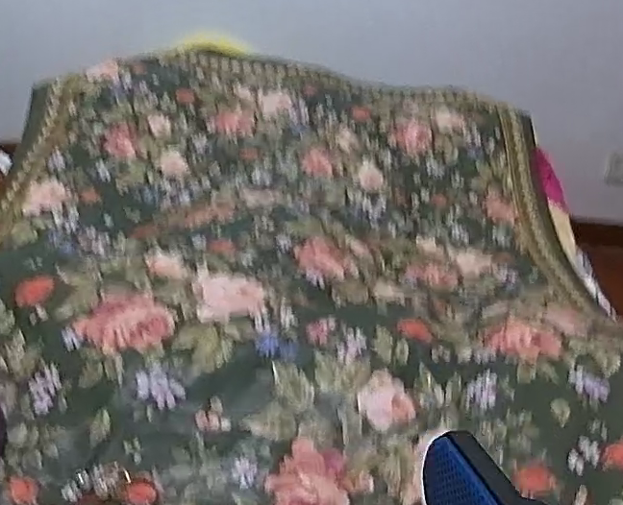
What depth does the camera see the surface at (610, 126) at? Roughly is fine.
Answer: 62 in
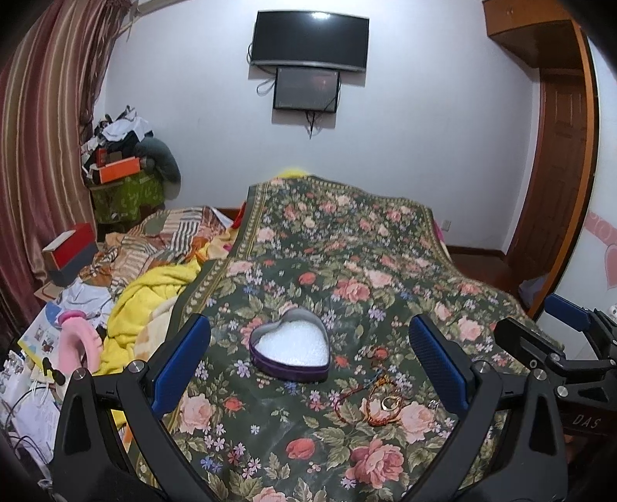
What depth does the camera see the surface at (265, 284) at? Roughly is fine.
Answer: 15 in
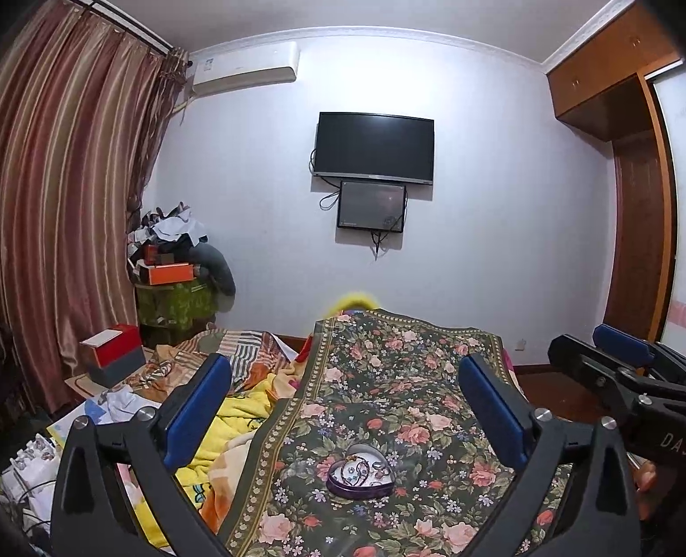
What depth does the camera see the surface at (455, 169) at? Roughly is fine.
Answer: 59 in
